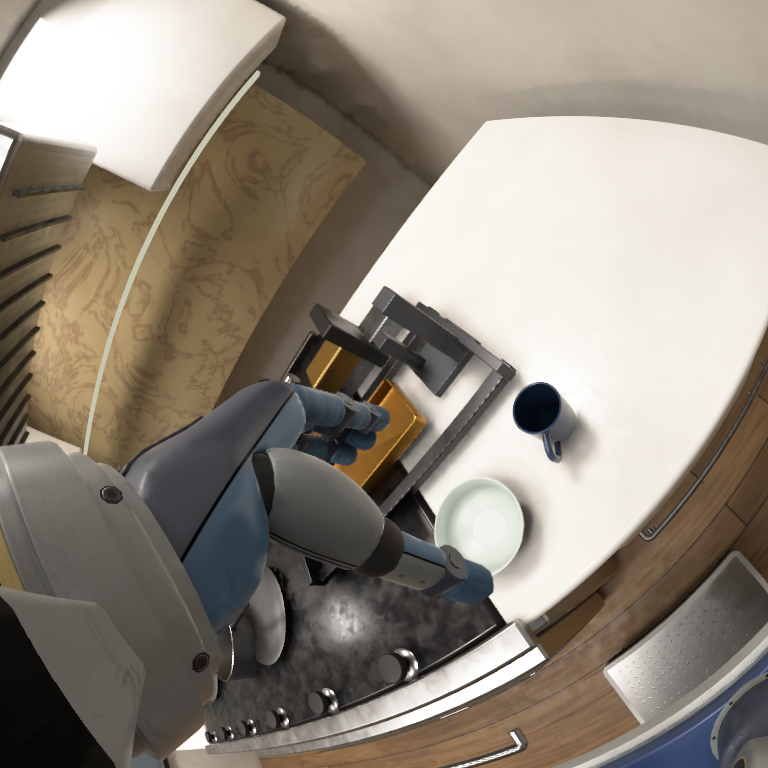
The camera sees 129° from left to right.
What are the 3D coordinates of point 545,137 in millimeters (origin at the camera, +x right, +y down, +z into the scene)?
(450, -688, 705)

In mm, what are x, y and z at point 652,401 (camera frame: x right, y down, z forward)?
(381, 25, 380)

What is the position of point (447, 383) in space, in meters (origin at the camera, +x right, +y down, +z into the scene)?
(0.127, -0.001, 0.678)

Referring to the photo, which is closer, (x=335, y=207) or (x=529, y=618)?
(x=529, y=618)

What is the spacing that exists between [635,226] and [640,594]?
1228 mm

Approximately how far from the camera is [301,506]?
0.074m

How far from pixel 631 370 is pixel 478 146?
0.931 metres

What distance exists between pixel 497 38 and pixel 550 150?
0.475 metres

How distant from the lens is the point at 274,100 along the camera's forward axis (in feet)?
4.519

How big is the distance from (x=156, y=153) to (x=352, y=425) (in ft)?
5.117

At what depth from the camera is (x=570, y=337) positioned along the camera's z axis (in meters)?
0.517

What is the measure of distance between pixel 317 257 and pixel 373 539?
2.626 m

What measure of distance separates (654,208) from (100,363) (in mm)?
2711

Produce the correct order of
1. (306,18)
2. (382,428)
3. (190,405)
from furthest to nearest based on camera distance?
(190,405) → (306,18) → (382,428)

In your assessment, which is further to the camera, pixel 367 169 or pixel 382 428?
pixel 367 169

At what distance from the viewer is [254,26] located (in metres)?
0.787

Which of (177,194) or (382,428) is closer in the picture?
(382,428)

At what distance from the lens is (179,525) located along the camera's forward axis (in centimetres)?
5.0

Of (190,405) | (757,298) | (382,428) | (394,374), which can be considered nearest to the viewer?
(382,428)

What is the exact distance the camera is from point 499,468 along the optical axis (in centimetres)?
53.8

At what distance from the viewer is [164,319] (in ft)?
5.900

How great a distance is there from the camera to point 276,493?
0.073m

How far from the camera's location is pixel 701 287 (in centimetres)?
35.0
